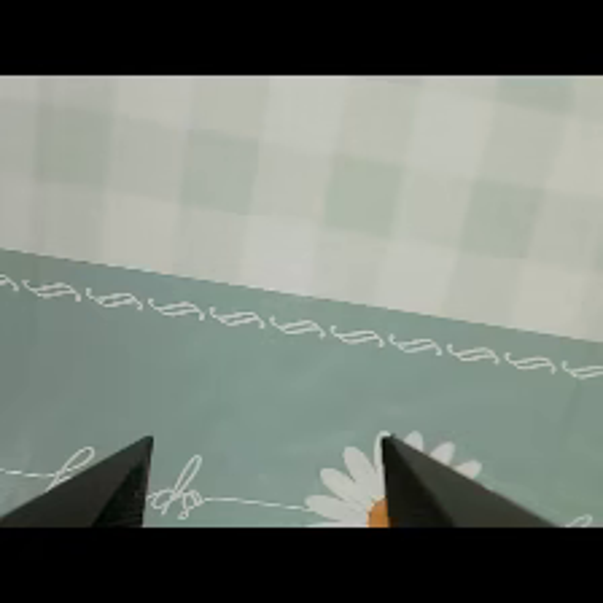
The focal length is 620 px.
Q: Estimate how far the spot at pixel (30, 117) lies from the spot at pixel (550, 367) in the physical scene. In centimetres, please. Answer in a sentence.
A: The distance of the spot at pixel (550, 367) from the spot at pixel (30, 117) is about 33.8cm.
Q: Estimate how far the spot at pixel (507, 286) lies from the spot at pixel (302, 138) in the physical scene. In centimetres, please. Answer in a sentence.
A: The distance of the spot at pixel (302, 138) from the spot at pixel (507, 286) is about 15.1cm.
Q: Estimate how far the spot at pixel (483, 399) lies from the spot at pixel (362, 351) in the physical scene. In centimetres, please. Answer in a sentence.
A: The distance of the spot at pixel (362, 351) from the spot at pixel (483, 399) is about 8.4cm.
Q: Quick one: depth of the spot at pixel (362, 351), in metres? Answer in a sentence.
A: In camera coordinates, the spot at pixel (362, 351) has a depth of 0.374m.
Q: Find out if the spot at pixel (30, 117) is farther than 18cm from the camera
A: Yes
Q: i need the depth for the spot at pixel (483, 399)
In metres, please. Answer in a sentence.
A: The distance between the lens and the spot at pixel (483, 399) is 0.386m.
